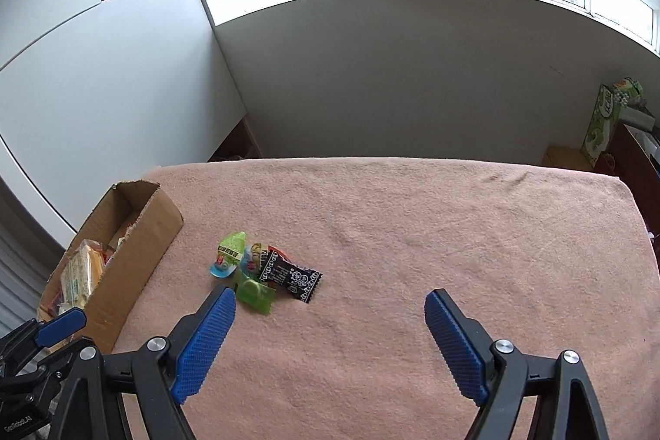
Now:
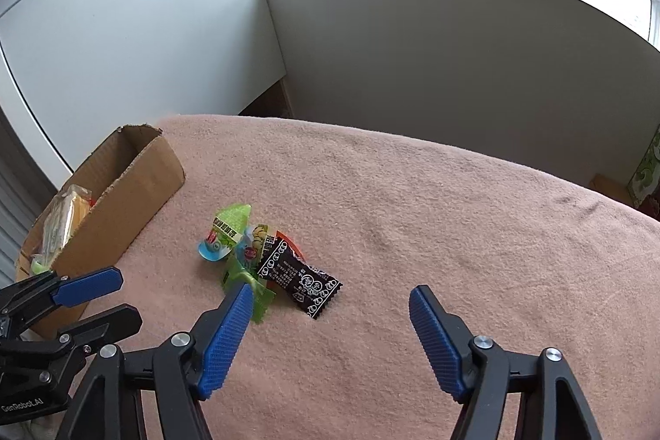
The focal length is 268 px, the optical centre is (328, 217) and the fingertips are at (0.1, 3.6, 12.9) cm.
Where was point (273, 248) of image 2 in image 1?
[268, 258]
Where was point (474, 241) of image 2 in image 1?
[415, 226]
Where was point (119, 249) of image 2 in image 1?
[138, 287]
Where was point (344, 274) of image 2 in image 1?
[323, 267]
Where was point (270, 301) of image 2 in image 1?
[273, 296]
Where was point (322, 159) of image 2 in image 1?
[292, 188]
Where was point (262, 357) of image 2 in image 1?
[275, 338]
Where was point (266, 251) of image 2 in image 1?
[263, 261]
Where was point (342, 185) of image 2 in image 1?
[310, 204]
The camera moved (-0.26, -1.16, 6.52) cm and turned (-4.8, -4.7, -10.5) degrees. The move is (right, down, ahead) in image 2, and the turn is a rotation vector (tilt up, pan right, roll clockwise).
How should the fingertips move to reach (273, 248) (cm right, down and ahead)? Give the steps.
In image 1: (268, 258)
Lens distortion: small
Corrected for the turn = (268, 258) rotated by (4.8, 4.7, 10.5) degrees = (287, 226)
Parallax in y = 226 - 248 = -22 px
Pixels from centre = 226 - 217 = 9 px
Depth = (focal length * move down - pixels from centre * move ahead) / parallax = (268 * (-1.16) - 9 * 6.52) / (-22) = (-310.88 - 58.68) / (-22) = -369.56 / (-22) = 16.8 cm
Right of the camera = (x - centre x) * depth / focal length = (273 - 328) * 16.8 / 268 = -3.4 cm
Down from the camera = (y - centre y) * depth / focal length = (248 - 217) * 16.8 / 268 = 1.9 cm
From the fingertips = (right, down, depth) - fingertips = (-3.4, 1.9, 16.8) - (0.1, 3.6, 12.9) = (-3.5, -1.7, 3.9) cm
Between the fingers? no
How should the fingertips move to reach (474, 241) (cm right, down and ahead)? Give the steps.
In image 1: (415, 226)
Lens distortion: too large to triangulate
Depth by eye ≈ 16.4 cm
Right of the camera ≈ 10.0 cm
Down from the camera ≈ 1.7 cm
From the fingertips = (right, down, depth) - fingertips = (10.0, 1.7, 16.4) - (0.1, 3.6, 12.9) = (9.9, -1.9, 3.5) cm
Between the fingers? no
